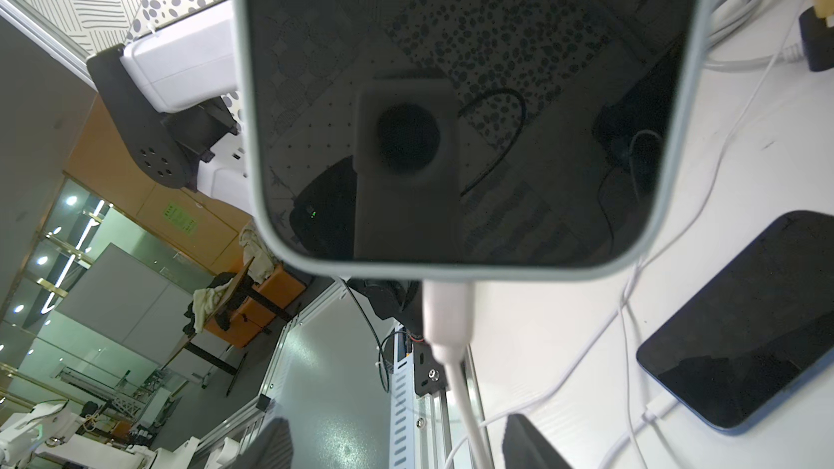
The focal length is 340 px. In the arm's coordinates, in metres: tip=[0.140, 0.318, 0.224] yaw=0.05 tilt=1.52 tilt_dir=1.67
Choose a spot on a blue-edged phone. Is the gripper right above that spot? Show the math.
Blue-edged phone: pixel (786, 306)
Where the gripper would land: below the image
Gap right in the image: about 0.150 m
Gap up in the image: about 0.108 m
Image right, in the arm's axes = (cos(yaw), sin(yaw)) = (cos(0.05), sin(0.05)) = (0.999, 0.050)
Image up, in the arm's axes = (-sin(yaw), cos(yaw)) = (-0.050, 0.999)
Move = gap right * image right + gap up * image up = 0.150 * (0.999, 0.050) + 0.108 * (-0.050, 0.999) = (0.144, 0.115) m
Goal = tip + move = (0.140, 0.318) + (0.144, 0.115) = (0.284, 0.433) m
Distance to move = sqrt(0.144^2 + 0.115^2) = 0.184 m
Lined up (within 0.02 m)? 0.184 >= 0.02, so no
